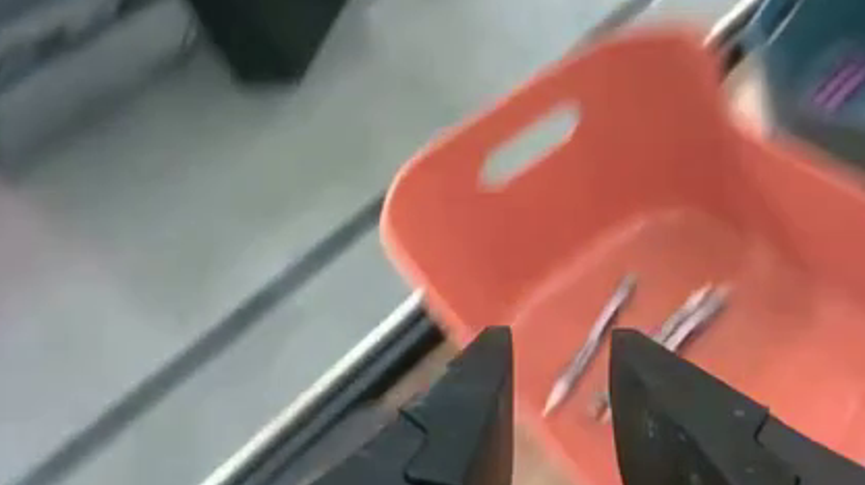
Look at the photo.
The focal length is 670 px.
Q1. Give me the side offset to the orange plastic bin at (807,349), measured from the fingertips. (Unit: meters) Round it. Leave out the unit. Positive means right.
A1. 0.14

Q2. What is the remaining forward travel for the fingers to reach the orange plastic bin at (807,349)? (Unit: meters) Round it. Leave out the unit.
A2. 0.19

